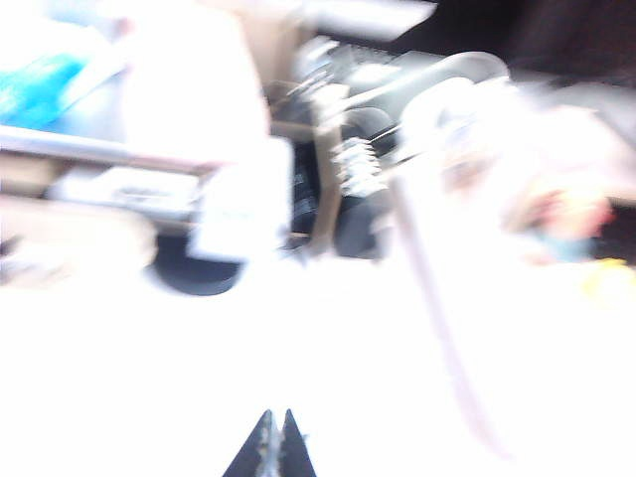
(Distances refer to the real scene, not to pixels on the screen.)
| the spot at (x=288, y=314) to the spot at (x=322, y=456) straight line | 14.0 centimeters. |
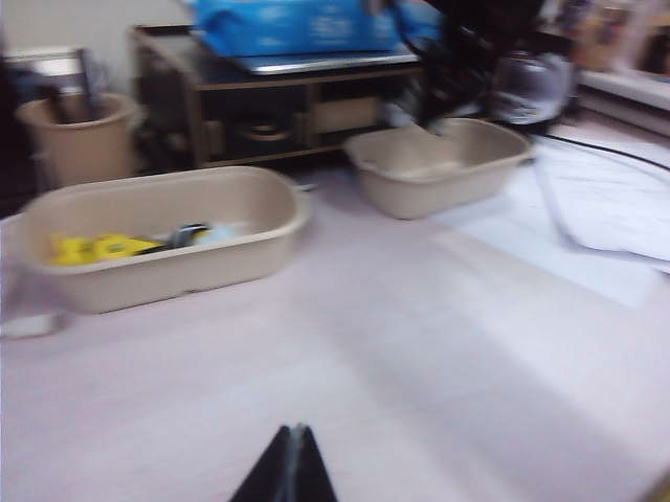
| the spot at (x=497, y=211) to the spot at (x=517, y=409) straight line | 23.0 centimeters. |
